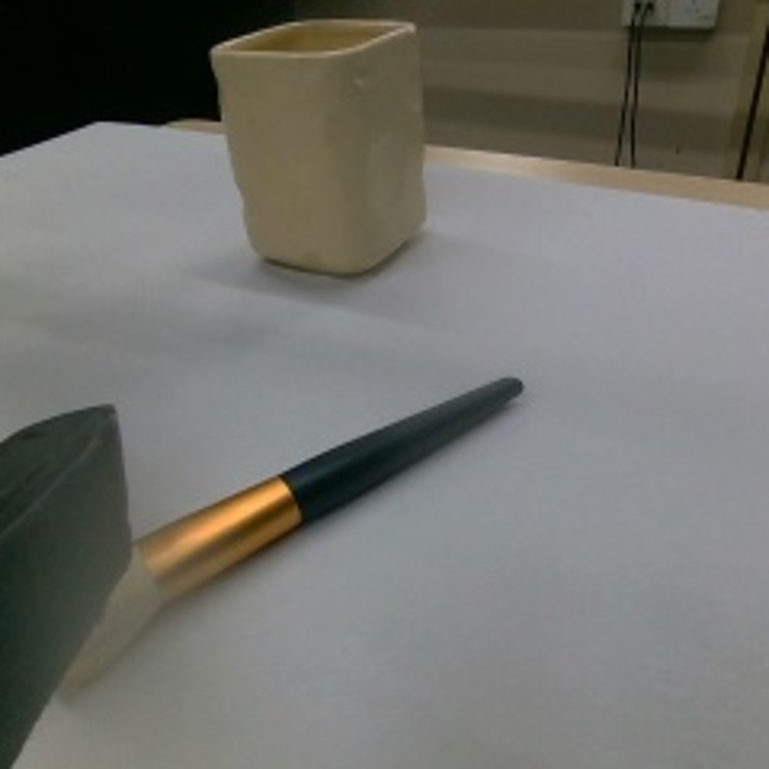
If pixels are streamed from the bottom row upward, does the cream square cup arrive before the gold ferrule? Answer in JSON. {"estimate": "no"}
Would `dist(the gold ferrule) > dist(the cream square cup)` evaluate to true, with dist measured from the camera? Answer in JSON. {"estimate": "no"}
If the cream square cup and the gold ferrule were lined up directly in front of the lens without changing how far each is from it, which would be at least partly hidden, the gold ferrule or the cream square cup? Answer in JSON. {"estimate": "the cream square cup"}
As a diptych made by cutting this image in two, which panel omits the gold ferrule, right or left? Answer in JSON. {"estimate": "right"}
